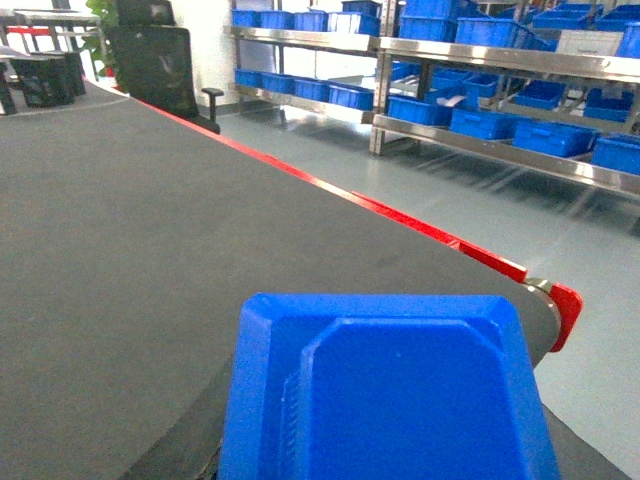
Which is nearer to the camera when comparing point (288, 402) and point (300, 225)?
point (288, 402)

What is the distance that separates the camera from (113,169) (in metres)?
0.798

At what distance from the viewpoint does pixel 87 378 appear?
346 mm

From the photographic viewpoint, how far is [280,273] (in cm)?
49.8

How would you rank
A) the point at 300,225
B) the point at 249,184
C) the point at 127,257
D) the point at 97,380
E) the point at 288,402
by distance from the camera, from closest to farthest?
the point at 288,402
the point at 97,380
the point at 127,257
the point at 300,225
the point at 249,184

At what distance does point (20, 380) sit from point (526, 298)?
52.1 cm

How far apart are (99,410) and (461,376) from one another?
344 mm

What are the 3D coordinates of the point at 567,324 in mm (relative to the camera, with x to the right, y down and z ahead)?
(299, 92, 503)

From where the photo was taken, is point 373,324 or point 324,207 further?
point 324,207

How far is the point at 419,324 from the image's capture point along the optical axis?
6.4 cm

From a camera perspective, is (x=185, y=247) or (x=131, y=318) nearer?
(x=131, y=318)

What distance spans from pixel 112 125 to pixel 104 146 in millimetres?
183

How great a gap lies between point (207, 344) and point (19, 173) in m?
0.646

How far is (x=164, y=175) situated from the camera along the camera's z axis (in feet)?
2.559

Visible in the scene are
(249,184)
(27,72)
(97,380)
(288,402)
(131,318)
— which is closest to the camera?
(288,402)

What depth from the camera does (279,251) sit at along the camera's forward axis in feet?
1.788

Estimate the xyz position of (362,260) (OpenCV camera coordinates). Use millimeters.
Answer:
(45, 13, 532)

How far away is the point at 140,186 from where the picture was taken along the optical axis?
0.726 meters

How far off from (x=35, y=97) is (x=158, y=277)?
108.7 centimetres

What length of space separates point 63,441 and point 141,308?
15.5 centimetres

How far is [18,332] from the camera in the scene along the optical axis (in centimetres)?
39.1

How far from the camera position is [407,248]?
563 millimetres

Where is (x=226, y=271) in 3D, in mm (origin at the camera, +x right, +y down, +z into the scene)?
(-125, 26, 498)
